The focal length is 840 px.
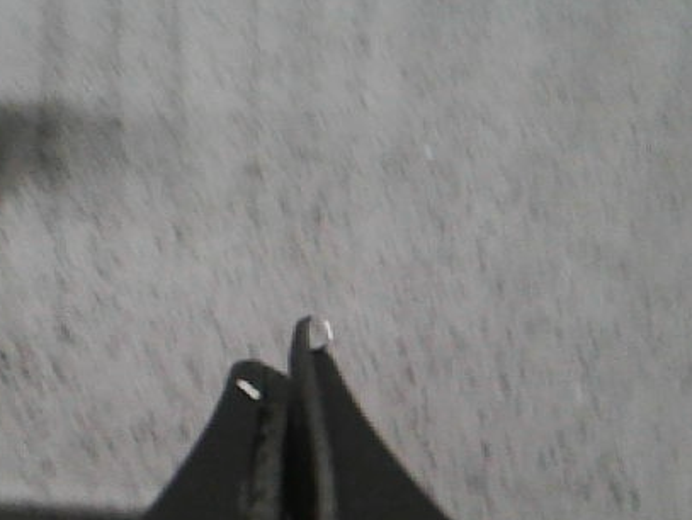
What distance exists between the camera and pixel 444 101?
352 mm

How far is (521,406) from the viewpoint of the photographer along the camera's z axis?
0.713 feet

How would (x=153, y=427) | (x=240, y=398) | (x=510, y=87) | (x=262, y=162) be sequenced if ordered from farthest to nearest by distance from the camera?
(x=510, y=87) > (x=262, y=162) > (x=153, y=427) > (x=240, y=398)

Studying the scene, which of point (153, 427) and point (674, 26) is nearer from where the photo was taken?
point (153, 427)

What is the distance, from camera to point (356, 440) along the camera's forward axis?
0.299 feet

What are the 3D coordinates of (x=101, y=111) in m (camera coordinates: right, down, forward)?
(-0.101, -0.061, 0.334)

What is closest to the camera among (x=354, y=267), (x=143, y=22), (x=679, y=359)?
(x=679, y=359)

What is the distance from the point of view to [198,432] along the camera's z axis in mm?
205

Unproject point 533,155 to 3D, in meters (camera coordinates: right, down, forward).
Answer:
(0.069, -0.039, 0.318)

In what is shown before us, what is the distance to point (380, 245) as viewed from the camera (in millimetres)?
268

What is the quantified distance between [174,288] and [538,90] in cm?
19.3

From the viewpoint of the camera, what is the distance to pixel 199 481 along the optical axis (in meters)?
0.083

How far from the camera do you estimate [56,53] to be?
380 millimetres

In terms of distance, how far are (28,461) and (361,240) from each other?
4.78 inches

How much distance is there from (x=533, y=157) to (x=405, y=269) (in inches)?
3.43

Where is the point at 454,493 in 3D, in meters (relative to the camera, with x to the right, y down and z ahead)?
(0.024, 0.052, 0.195)

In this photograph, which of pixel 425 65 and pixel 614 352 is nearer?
pixel 614 352

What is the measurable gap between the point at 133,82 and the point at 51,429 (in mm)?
196

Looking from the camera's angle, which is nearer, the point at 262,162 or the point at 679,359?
the point at 679,359

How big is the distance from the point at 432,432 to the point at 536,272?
0.073 m

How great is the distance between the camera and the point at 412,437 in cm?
20.7

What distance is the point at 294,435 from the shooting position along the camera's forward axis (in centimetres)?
9.7

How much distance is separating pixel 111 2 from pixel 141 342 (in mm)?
273
